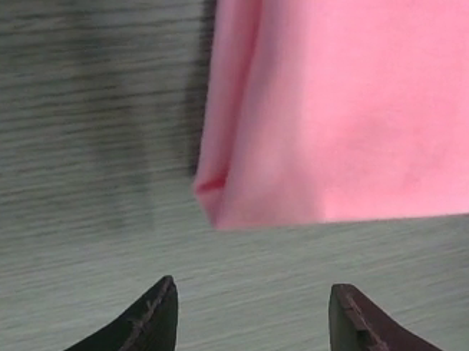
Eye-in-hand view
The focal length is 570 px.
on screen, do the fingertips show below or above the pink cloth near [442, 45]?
below
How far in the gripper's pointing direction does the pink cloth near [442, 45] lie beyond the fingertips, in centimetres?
approx. 4.4 centimetres
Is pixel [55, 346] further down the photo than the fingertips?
yes
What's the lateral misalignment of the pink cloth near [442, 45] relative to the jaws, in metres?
0.048 metres to the right
